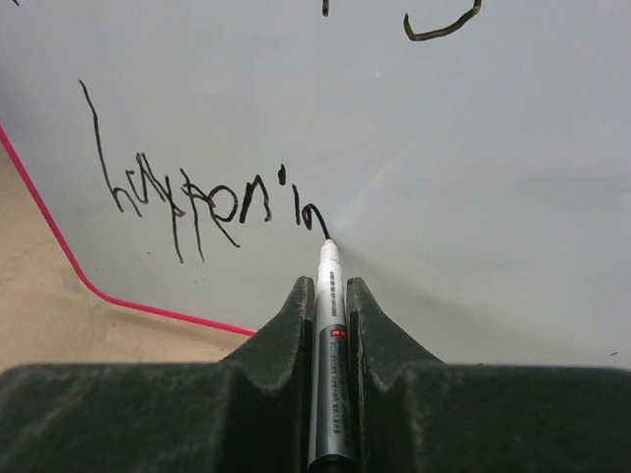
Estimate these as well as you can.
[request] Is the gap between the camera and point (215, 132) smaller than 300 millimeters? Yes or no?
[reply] yes
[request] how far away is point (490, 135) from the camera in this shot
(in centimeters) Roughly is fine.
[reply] 15 centimeters
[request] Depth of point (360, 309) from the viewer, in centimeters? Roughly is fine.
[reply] 11 centimeters
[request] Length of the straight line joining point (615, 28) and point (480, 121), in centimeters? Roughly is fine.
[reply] 5 centimeters
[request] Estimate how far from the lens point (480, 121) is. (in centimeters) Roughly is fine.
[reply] 15 centimeters
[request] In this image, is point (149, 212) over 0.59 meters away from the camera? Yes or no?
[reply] no
